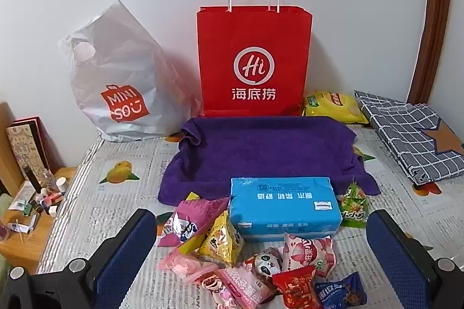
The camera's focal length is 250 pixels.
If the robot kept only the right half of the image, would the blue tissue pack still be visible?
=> Yes
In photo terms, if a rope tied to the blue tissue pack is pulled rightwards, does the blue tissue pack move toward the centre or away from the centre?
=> Away from the centre
